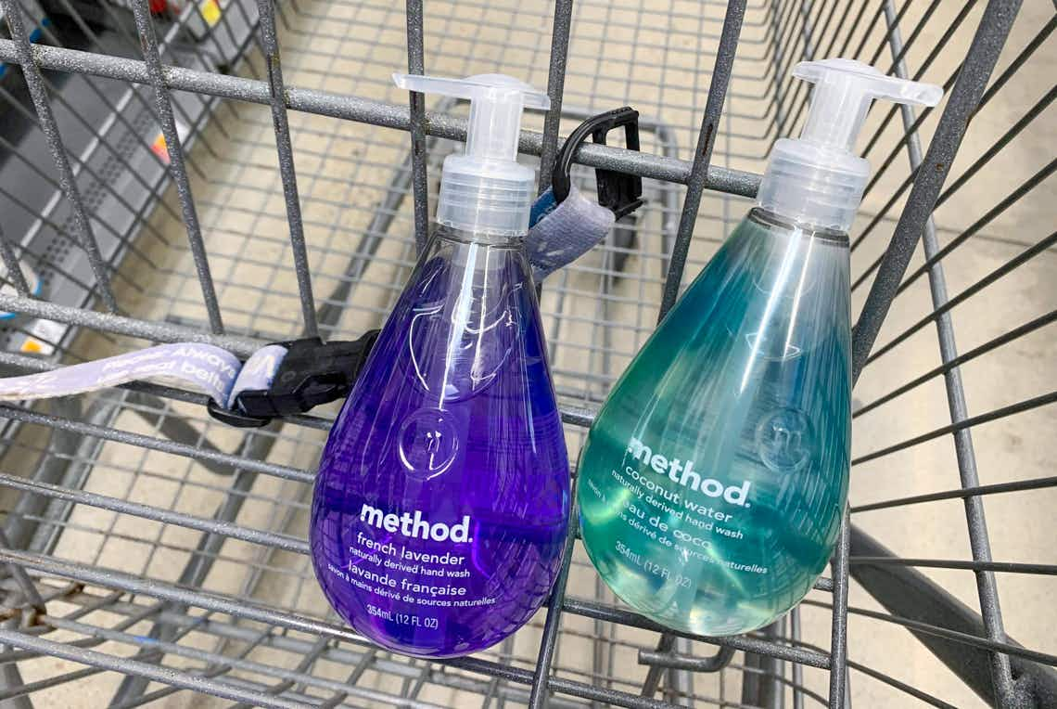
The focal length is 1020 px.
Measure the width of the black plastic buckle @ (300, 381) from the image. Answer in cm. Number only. 2.6
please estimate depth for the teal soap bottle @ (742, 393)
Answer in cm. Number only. 30.8
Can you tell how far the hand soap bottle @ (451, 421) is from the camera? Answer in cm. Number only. 31.5
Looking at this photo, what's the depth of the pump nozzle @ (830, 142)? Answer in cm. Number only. 29.9
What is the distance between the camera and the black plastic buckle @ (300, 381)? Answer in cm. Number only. 37.2
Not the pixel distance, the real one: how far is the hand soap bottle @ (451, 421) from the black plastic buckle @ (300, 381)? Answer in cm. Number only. 8.2
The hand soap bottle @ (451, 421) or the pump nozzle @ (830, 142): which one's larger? hand soap bottle
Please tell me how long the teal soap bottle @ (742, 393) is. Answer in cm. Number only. 17.9
